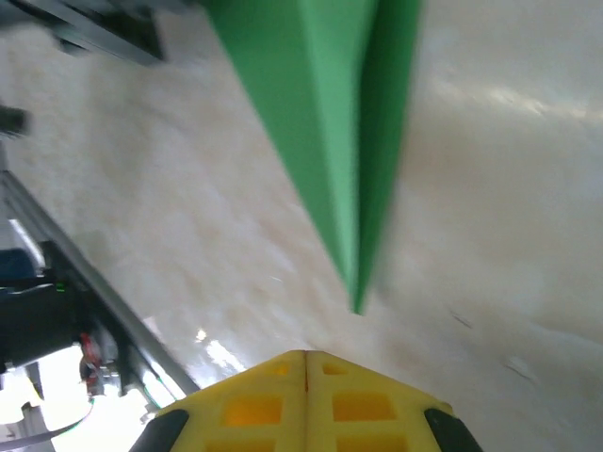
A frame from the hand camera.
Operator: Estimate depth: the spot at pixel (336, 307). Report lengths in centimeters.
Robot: about 13cm
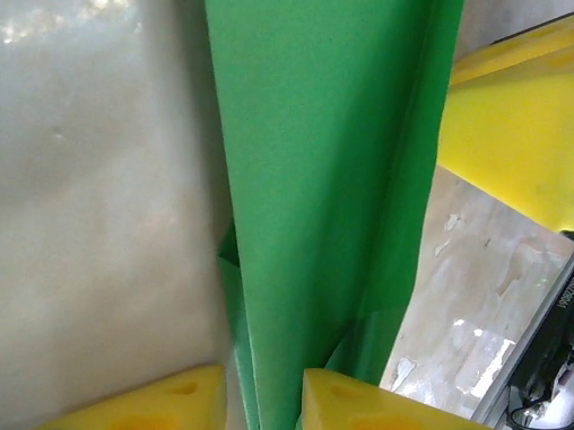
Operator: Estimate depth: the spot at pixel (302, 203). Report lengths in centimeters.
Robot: about 9cm
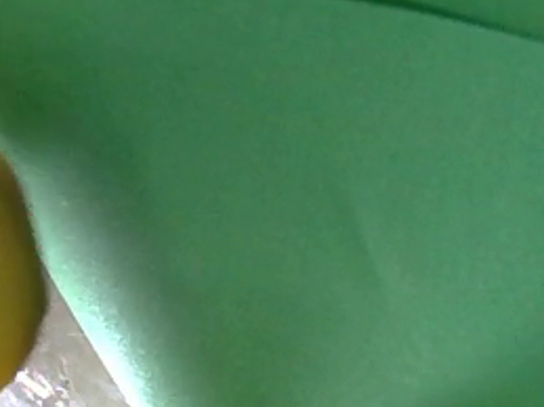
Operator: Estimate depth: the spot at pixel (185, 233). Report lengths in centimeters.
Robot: about 8cm
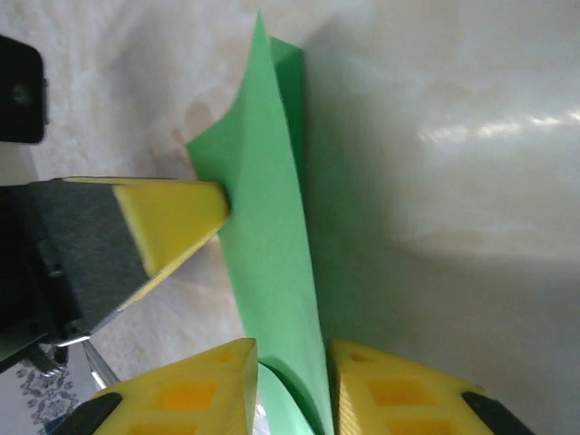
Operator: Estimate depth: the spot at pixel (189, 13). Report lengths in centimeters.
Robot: about 14cm
